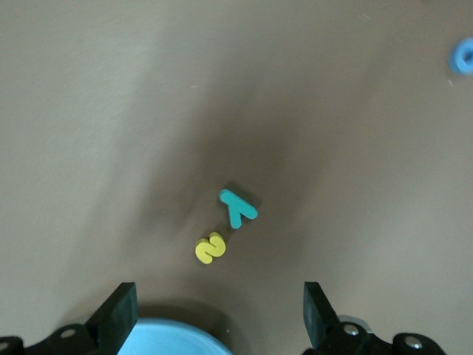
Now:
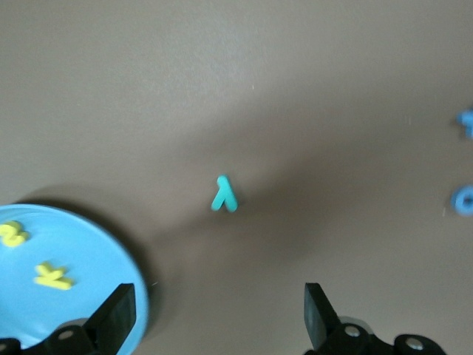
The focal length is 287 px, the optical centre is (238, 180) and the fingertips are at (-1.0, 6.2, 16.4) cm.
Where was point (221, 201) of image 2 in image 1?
[238, 215]
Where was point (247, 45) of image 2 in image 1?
[159, 48]
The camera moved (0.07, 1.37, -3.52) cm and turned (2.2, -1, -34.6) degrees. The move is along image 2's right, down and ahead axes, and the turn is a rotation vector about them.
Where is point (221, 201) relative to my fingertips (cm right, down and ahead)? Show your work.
Same point in image 1: (238, 215)
Lens distortion: small
With the camera's turn undone = (238, 215) rotated by (-2.2, 1, 34.6) degrees = (220, 221)
Disparity in y = 221 − 201 = 20 px
Pixels from centre = 221 − 180 = 41 px
Depth = (focal length × move down − pixels from centre × move ahead) ÷ disparity = (287 × 1.37 − 41 × (-3.52)) ÷ 20 = (393.19 − (-144.32)) ÷ 20 = 537.51 ÷ 20 = 26.9 cm
Right of the camera = (x − centre x) × depth ÷ focal length = (221 − 238) × 26.9 ÷ 287 = -1.6 cm
Down from the camera = (y − centre y) × depth ÷ focal length = (201 − 180) × 26.9 ÷ 287 = 2.0 cm
From the fingertips = (right, down, depth) − fingertips = (-1.6, 2.0, 26.9) − (-1.0, 6.2, 16.4) = (-0.6, -4.2, 10.5) cm
Would the fingertips close on that exact spot? no
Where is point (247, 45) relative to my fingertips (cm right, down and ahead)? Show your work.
Same point in image 1: (159, 48)
Lens distortion: small
With the camera's turn undone = (159, 48) rotated by (-2.2, 1, 34.6) degrees = (249, 41)
Disparity in y = 41 − 45 = -4 px, too small to triangulate
Depth by eye ≈ 23.4 cm
Right of the camera = (x − centre x) × depth ÷ focal length = (247 − 238) × 23.4 ÷ 287 = 0.7 cm
Down from the camera = (y − centre y) × depth ÷ focal length = (45 − 180) × 23.4 ÷ 287 = -11.0 cm
From the fingertips = (right, down, depth) − fingertips = (0.7, -11.0, 23.4) − (-1.0, 6.2, 16.4) = (1.7, -17.2, 7.0) cm
Would the fingertips close on that exact spot? no
